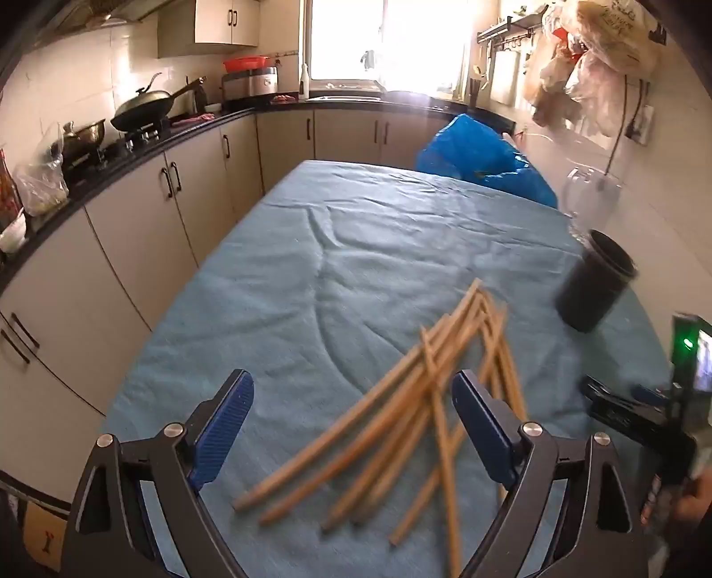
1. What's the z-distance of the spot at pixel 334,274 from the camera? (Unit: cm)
About 23.9 centimeters.
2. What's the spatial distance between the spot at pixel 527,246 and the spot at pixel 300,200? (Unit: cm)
Best guess: 29.1 centimeters.
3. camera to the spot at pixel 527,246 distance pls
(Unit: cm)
I'd estimate 27.2 centimeters.
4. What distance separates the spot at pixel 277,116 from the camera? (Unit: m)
Around 1.241 meters.
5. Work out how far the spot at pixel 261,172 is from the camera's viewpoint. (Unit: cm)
Looks like 144.6 centimeters.
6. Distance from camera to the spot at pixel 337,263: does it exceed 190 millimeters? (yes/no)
yes
